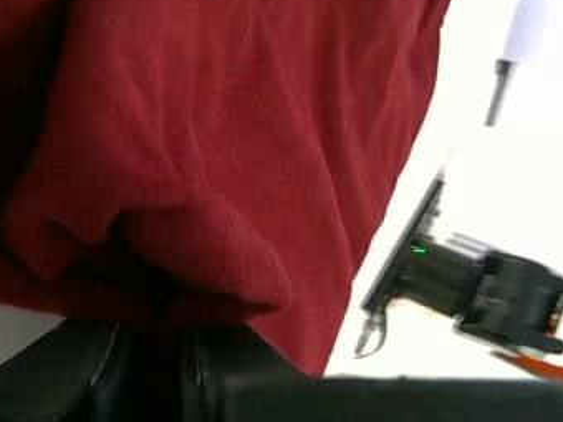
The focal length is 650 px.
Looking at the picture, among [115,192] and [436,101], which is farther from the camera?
[436,101]

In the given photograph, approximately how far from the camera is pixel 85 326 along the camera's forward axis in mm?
97

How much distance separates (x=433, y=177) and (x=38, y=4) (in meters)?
0.52

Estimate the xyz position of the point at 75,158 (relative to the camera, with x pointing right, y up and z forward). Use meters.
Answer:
(-0.033, 0.009, 0.101)

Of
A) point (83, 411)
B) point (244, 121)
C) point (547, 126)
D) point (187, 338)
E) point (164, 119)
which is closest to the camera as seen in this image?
point (83, 411)

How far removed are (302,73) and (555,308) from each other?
451 mm

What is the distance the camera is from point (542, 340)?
57.0 centimetres

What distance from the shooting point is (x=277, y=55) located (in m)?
0.18

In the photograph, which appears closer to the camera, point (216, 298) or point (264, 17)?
point (216, 298)

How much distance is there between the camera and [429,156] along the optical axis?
1.760 ft

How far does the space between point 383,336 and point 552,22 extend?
1.315ft

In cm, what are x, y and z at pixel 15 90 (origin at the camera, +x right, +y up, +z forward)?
(-4.5, 2.0, 10.4)

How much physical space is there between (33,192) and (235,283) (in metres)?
0.04

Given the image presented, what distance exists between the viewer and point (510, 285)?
59.8 cm

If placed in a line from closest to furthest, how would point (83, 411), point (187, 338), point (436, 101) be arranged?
1. point (83, 411)
2. point (187, 338)
3. point (436, 101)

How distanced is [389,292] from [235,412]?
56.0 cm

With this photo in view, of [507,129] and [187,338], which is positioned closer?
[187,338]

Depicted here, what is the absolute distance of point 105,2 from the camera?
0.11m

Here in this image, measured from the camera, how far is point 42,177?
0.10 meters

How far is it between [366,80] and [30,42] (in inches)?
6.09

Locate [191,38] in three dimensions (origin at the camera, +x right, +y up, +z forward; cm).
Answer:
(-1.8, 3.4, 12.8)

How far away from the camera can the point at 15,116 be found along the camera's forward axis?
10.5 centimetres

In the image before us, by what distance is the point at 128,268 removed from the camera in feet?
0.37
